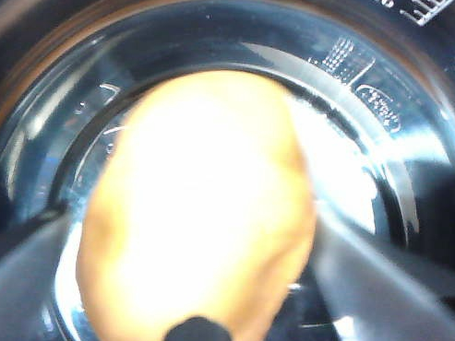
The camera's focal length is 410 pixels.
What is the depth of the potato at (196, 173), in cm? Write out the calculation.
Physical span ≈ 5.6 cm
Edge pixels: (196, 74), (196, 316)
Span in the image = 316 - 74 = 242 px
Depth = focal length × physical span / span in the image = 410 × 5.6 / 242 = 9.5 cm
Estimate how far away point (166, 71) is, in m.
0.158
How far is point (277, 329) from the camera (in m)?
0.136
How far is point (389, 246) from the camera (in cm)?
8.7
